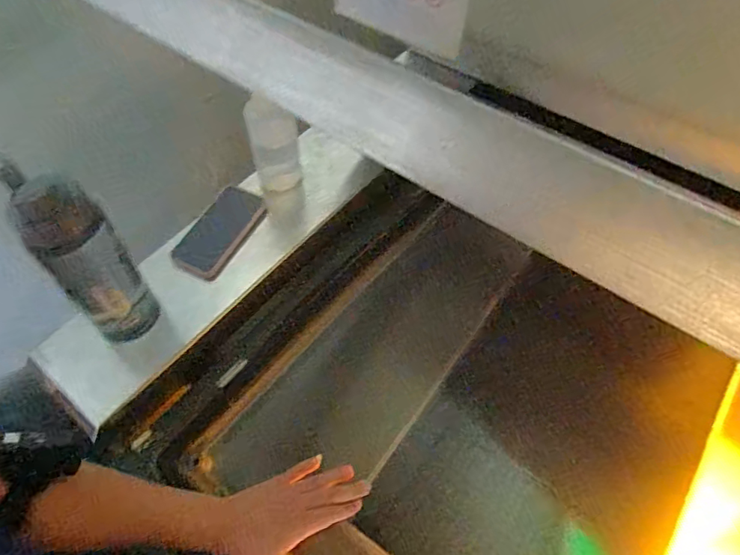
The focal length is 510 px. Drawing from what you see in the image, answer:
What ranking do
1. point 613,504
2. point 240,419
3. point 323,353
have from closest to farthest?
point 613,504, point 240,419, point 323,353

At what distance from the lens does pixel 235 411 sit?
2.200 feet

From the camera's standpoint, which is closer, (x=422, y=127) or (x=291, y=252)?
(x=422, y=127)

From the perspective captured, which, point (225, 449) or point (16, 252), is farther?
point (16, 252)

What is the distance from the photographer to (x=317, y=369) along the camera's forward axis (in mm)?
722

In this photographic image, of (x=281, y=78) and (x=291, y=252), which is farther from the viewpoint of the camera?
(x=291, y=252)

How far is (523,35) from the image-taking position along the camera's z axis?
0.580m

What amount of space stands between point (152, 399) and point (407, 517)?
356mm

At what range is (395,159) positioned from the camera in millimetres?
165

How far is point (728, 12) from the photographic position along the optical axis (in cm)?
48.9

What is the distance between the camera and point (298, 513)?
55.5cm

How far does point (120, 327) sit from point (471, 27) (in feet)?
1.883

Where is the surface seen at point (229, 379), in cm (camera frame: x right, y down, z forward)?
(-19.6, 14.2, 68.8)

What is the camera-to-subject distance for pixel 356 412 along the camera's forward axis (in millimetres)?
690

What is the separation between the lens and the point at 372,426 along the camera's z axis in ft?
2.216

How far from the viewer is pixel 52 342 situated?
2.120 ft

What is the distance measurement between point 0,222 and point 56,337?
338 millimetres

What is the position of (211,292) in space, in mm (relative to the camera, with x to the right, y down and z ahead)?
(-228, 23, 711)

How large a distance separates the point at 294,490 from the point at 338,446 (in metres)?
0.096

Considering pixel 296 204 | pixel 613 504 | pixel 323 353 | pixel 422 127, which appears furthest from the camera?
pixel 296 204

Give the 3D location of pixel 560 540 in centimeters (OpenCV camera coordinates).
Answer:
(20.9, 29.3, 57.8)

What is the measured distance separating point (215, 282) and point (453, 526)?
0.443m

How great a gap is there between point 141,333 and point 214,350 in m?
0.100
